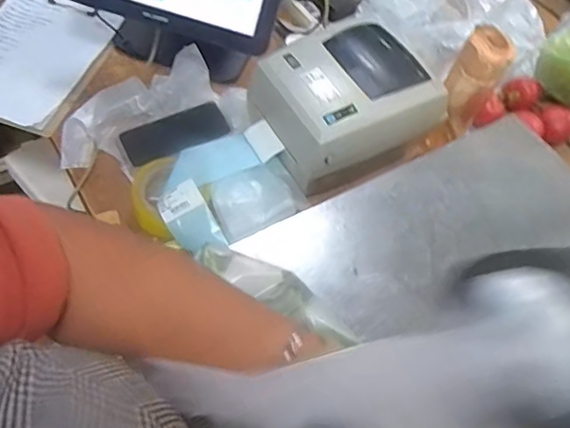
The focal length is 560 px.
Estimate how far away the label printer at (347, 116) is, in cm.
77.7
